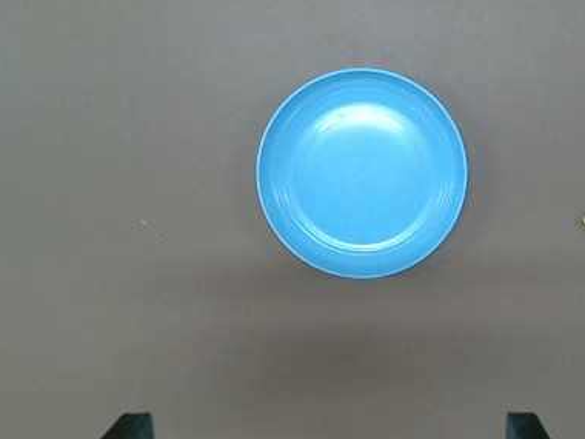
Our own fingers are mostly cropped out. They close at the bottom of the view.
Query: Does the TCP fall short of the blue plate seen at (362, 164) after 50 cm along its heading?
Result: no
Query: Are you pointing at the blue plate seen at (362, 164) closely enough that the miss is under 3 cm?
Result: no
